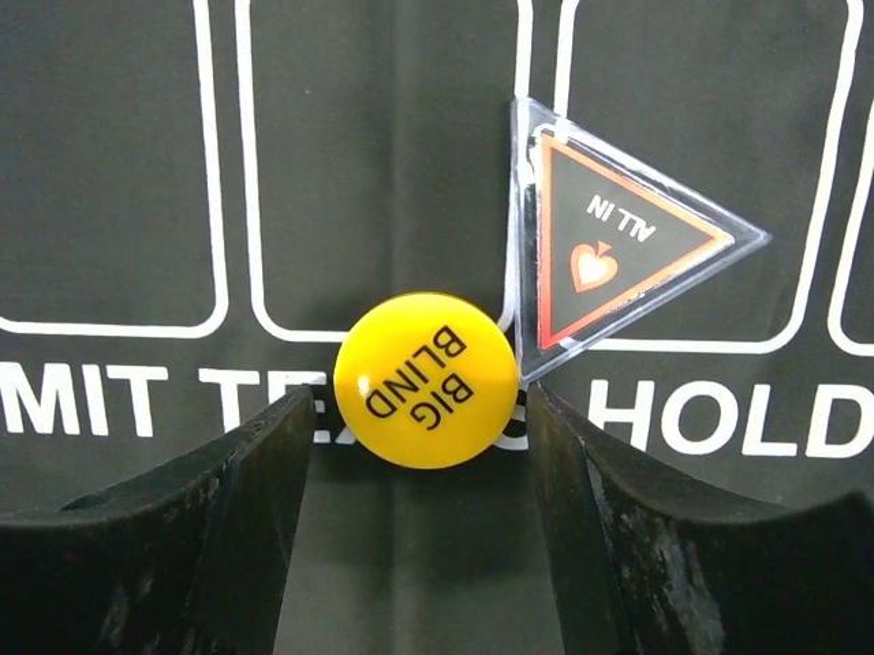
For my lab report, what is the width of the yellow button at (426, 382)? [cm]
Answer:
Approximately 4.6 cm.
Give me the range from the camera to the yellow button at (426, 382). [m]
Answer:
Around 0.135 m.
